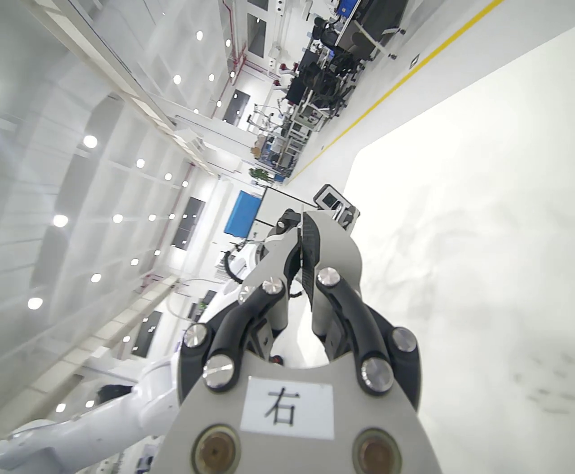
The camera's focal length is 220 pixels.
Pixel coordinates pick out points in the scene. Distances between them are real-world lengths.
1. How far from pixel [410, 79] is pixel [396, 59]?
Approximately 793 mm
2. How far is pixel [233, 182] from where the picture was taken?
Approximately 6347 mm
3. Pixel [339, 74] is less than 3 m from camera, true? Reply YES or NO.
NO
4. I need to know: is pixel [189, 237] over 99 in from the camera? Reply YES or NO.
YES
